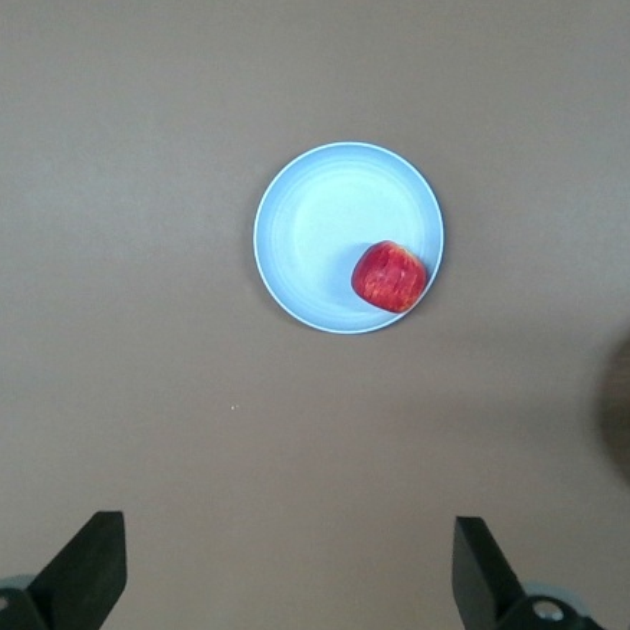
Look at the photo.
Can you confirm whether the apple is wider than 0.11 m?
No.

How do I get the apple near (390, 274) to the location of the blue plate near (318, 233)? Answer in camera directions: left/right, up/down, forward/back. Report lengths in metres.
Left by 0.073 m / up by 0.048 m / forward by 0.041 m.

